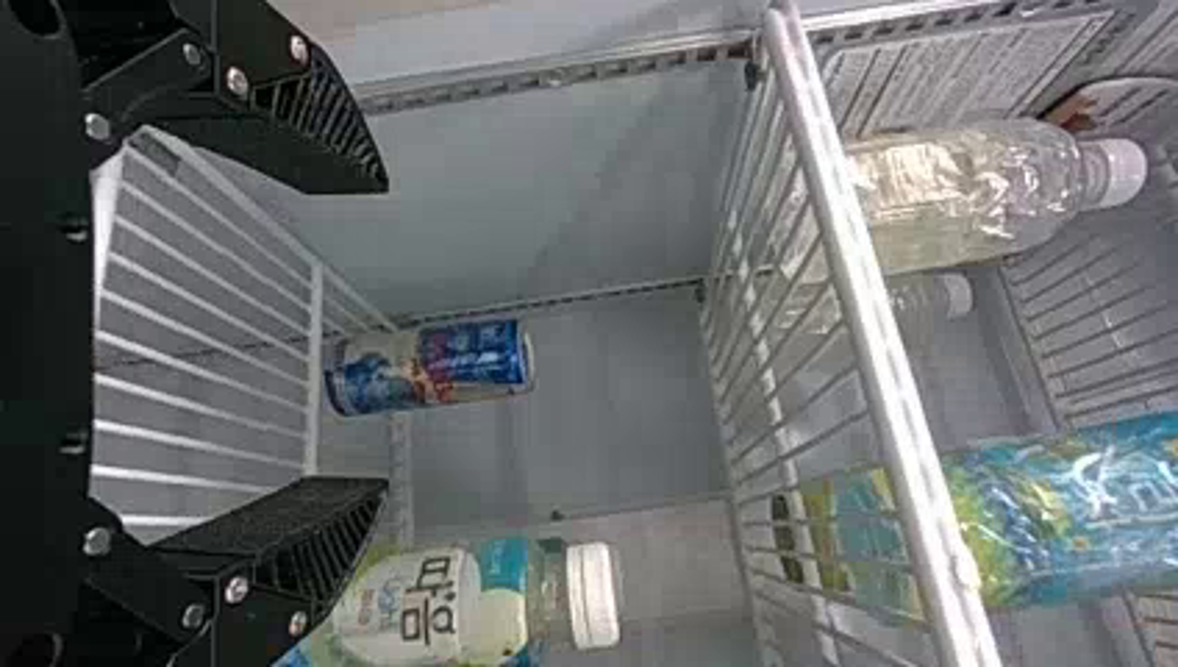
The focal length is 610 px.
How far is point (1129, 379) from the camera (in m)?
0.439
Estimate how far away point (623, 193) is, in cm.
39.4
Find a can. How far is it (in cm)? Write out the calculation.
Location: (409, 368)
Edge pixels: (325, 379), (529, 355)
Apparent size = √((529 - 325)² + (379 - 355)²) = 205 px
True size ≈ 13.4 cm
Distance from the camera = focal length × true size / apparent size = 610 × 13.4 / 205 = 39.9 cm
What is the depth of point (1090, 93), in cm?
34.4
